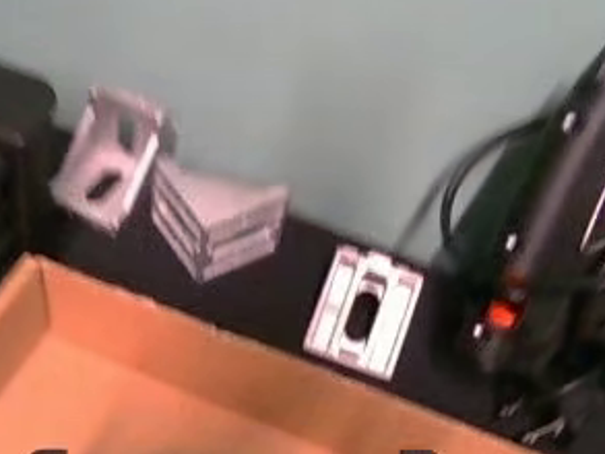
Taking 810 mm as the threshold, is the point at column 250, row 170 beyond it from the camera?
No
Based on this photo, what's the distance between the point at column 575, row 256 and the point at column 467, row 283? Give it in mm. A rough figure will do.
~84 mm
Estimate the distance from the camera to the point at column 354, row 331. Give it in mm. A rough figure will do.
~311 mm
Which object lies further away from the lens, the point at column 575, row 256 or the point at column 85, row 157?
The point at column 85, row 157
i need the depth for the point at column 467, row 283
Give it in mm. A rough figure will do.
~351 mm
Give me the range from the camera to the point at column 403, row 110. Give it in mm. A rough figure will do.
~320 mm
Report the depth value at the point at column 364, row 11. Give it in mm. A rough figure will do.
~298 mm
